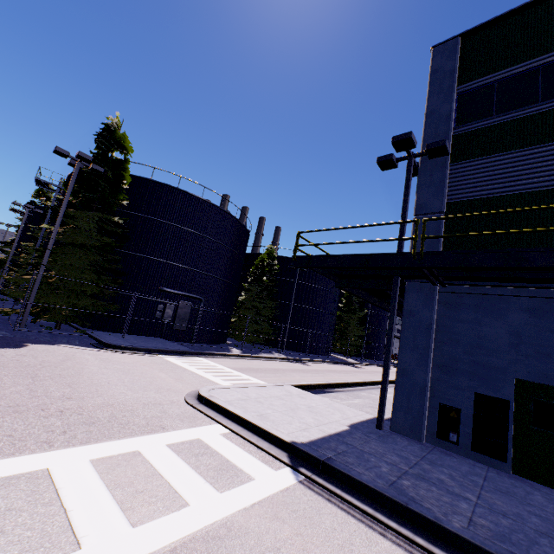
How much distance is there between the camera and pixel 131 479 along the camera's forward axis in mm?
4426

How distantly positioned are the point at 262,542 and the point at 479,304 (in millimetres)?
8368

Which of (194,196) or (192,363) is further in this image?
(194,196)

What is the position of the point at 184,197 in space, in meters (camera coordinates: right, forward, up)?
(-7.70, 23.14, 6.62)

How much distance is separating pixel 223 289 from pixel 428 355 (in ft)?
66.6

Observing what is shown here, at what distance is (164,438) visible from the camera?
6.02 m

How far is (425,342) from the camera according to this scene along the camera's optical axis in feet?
29.2

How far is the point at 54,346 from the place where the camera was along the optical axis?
41.8ft

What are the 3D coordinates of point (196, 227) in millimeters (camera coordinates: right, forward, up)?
(-6838, 23656, 4251)

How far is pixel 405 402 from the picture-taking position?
8828mm

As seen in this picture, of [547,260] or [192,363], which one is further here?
[192,363]

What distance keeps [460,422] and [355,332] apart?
4106 centimetres

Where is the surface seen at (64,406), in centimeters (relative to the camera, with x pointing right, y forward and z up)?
(-510, 665, -311)

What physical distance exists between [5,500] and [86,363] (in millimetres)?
8314

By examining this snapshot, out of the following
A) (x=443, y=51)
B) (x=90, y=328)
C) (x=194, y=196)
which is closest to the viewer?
(x=443, y=51)

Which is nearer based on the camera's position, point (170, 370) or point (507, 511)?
point (507, 511)

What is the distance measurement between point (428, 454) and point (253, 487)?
5244mm

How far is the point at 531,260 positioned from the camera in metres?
5.60

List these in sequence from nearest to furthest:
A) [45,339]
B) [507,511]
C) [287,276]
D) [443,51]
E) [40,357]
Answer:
[507,511]
[40,357]
[443,51]
[45,339]
[287,276]

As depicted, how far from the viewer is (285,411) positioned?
8.75m

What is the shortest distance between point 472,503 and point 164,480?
568 cm

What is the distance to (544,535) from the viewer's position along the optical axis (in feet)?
15.2

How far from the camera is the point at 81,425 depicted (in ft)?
19.3
